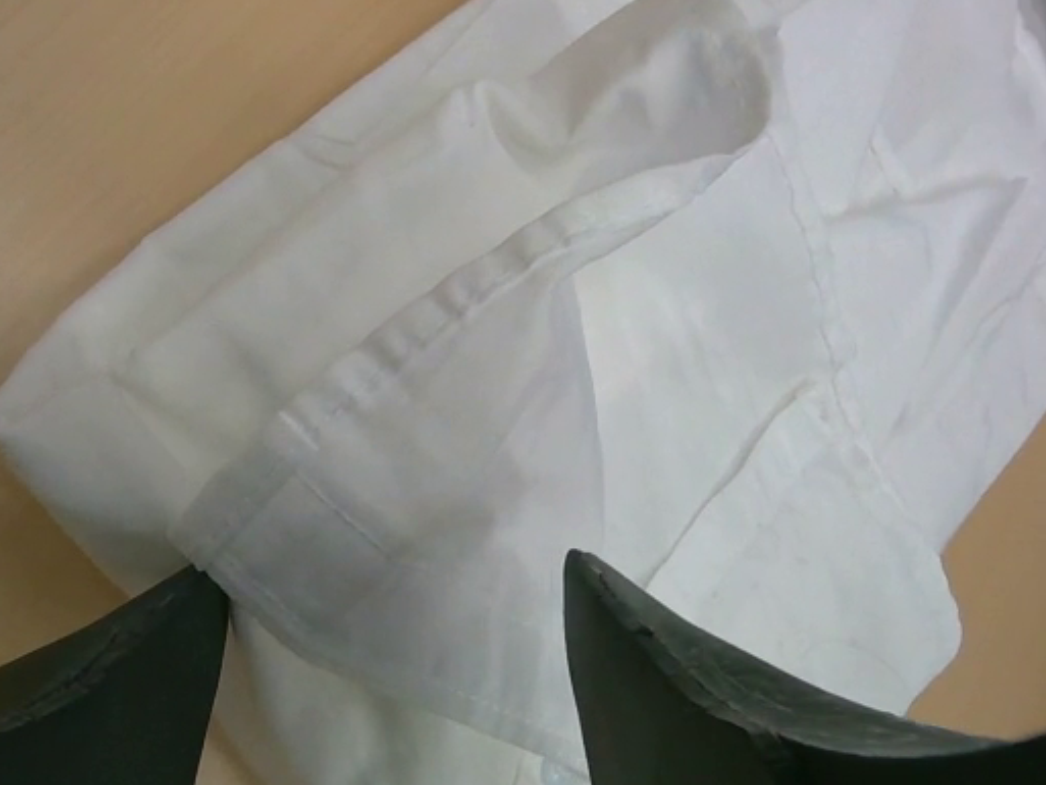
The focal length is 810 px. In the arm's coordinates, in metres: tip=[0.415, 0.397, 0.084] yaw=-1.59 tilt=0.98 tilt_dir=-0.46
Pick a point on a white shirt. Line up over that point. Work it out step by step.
White shirt: at (582, 343)
Where the gripper would land: (349, 564)
Error right in the picture ≈ 0.069 m
Error up in the picture ≈ 0.049 m
Picture right, in the arm's axes = (cos(yaw), sin(yaw)) = (cos(-1.59), sin(-1.59)) = (-0.019, -1.000)
Picture up, in the arm's axes = (-sin(yaw), cos(yaw)) = (1.000, -0.019)
Move = error right × picture right + error up × picture up = 0.069 × (-0.019, -1.000) + 0.049 × (1.000, -0.019) = (0.048, -0.070) m
Goal = tip + move = (0.415, 0.397) + (0.048, -0.070) = (0.463, 0.327) m
Distance to move = √(0.048² + (-0.070)²) = 0.085 m
Already lined up (within 0.02 m)? 0.085 ≥ 0.02, so no
